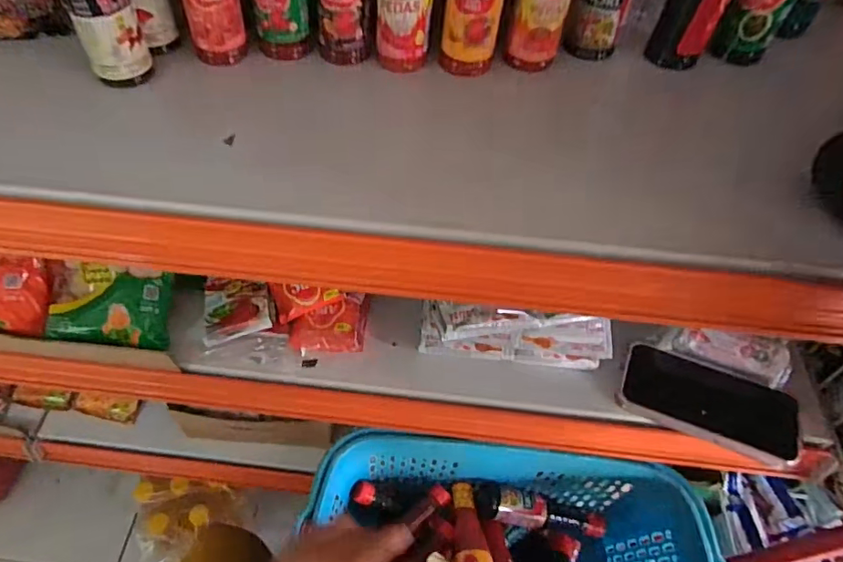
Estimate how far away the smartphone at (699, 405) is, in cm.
46.2
